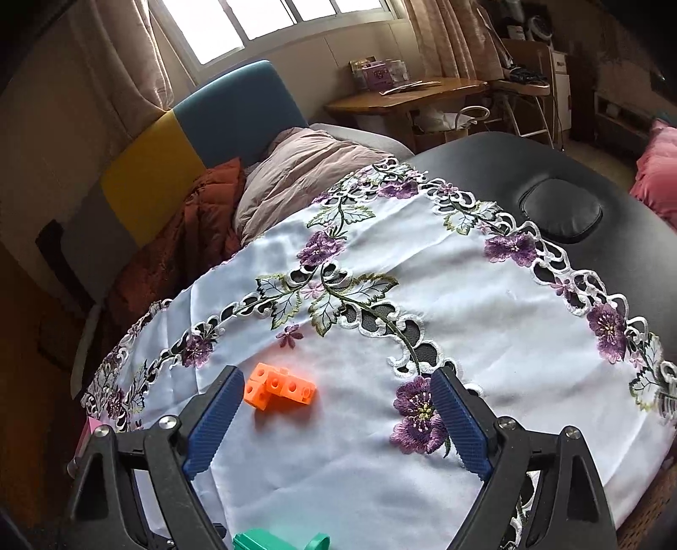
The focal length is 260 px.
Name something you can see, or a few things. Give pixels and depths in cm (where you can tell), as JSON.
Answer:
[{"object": "black padded table", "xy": [550, 185]}, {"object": "wooden desk", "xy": [406, 97], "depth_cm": 64.9}, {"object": "blue-yellow headboard", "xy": [191, 139], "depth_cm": 64.7}, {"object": "cloth", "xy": [487, 339], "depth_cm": 18.6}]

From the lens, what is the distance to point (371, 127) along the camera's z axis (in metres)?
0.752

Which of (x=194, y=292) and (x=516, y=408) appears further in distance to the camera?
(x=194, y=292)

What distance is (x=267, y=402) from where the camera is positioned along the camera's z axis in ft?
0.713

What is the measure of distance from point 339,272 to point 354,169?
27.5 centimetres

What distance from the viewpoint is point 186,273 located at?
1.901 ft

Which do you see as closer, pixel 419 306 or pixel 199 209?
pixel 419 306

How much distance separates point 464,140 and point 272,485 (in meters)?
0.598

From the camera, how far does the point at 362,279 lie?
0.900 ft

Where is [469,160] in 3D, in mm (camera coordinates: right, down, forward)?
(219, -224, 347)

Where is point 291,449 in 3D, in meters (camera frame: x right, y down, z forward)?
(-0.038, 0.129, 0.189)

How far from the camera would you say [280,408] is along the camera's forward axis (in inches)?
8.56

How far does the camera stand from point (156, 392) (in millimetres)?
276

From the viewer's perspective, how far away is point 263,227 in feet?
1.643

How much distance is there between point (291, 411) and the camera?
0.695 ft

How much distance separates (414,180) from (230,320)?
325 mm

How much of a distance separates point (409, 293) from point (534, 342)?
126 millimetres

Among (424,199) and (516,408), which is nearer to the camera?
(516,408)
